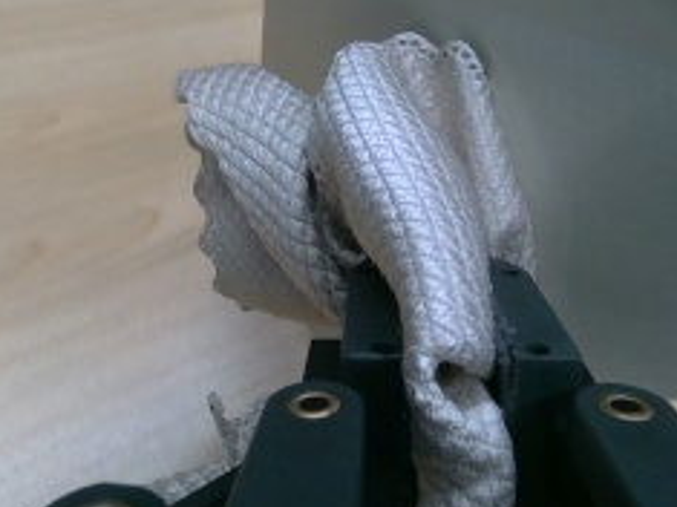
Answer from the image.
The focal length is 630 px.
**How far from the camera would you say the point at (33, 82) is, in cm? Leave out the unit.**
27.7

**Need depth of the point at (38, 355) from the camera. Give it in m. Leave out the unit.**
0.205

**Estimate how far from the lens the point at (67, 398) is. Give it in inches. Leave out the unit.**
7.8

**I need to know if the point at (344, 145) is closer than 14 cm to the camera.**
Yes.

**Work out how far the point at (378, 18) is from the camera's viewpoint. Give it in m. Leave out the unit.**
0.140

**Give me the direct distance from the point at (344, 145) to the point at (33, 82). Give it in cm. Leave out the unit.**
23.1

